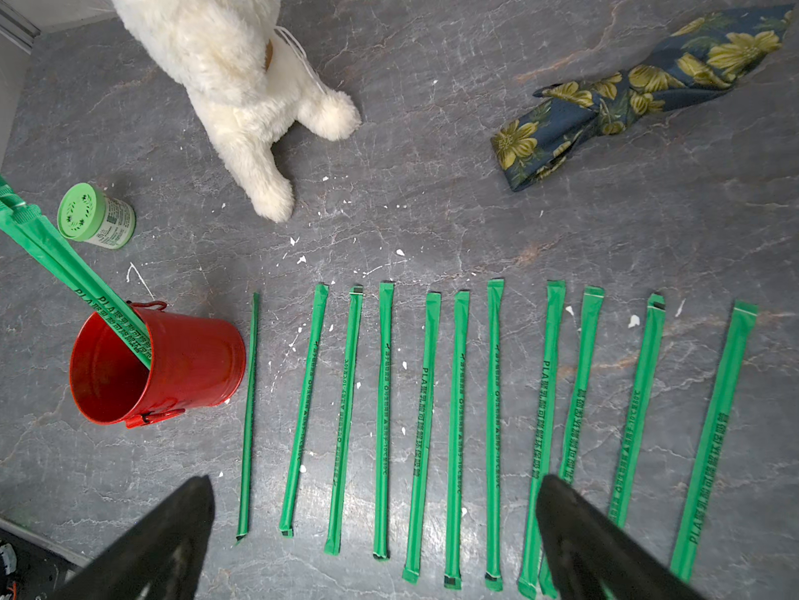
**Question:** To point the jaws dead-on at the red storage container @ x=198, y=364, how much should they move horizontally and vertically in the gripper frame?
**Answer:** left by 17.1 cm; down by 10.0 cm

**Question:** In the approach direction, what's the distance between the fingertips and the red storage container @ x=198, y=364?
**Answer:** approx. 19.0 cm

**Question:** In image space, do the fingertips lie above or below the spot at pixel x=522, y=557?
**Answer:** above

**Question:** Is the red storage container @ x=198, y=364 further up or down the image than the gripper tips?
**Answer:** up

